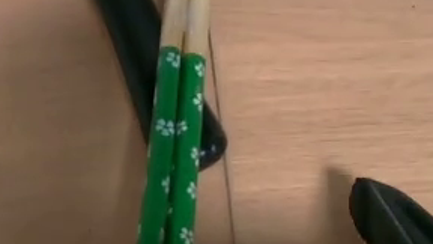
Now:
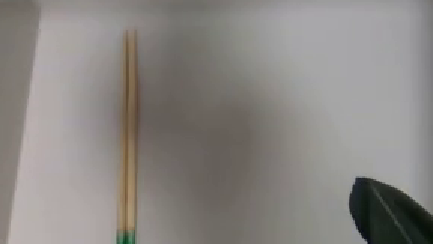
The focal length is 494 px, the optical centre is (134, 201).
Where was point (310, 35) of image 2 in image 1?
out of view
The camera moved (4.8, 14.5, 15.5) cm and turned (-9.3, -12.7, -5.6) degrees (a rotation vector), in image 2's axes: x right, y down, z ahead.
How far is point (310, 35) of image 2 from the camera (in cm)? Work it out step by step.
In image 1: out of view, so can't triangulate
Depth by eye ≈ 34.8 cm
